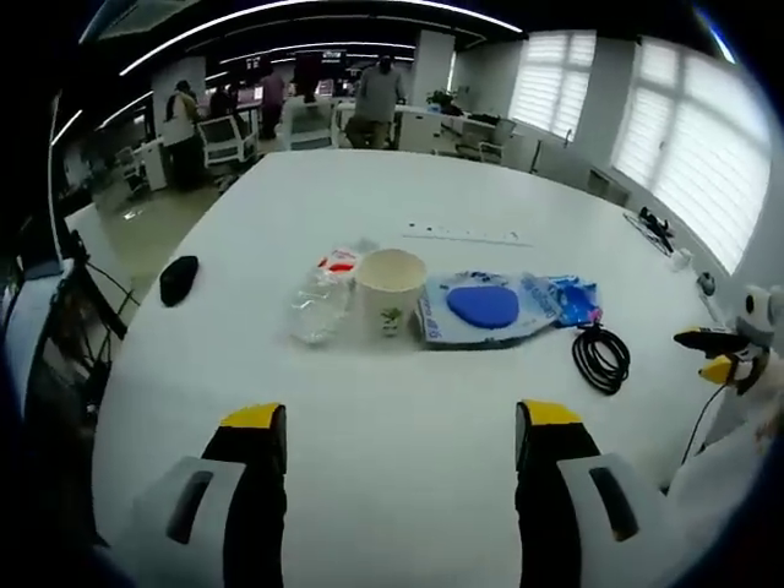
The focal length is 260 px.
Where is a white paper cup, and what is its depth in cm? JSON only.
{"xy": [390, 276], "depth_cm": 27.5}
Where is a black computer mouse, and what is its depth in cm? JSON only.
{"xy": [178, 276], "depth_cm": 28.8}
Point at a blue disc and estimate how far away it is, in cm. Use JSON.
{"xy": [485, 306], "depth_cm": 33.9}
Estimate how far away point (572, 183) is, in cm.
131.6
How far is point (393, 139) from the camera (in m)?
2.705
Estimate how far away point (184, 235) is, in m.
1.617
